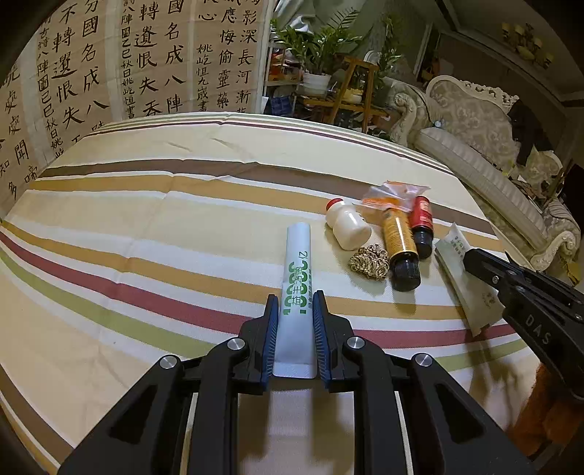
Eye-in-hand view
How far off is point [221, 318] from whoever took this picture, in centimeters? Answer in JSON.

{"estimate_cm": 11.7}

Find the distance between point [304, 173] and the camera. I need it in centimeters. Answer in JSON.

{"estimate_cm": 22.3}

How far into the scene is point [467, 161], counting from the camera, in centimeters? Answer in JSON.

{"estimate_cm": 106.7}

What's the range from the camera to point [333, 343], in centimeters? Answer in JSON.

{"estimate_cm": 8.0}

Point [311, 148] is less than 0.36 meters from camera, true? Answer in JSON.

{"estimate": true}

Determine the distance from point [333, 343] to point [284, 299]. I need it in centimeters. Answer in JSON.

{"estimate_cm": 4.6}

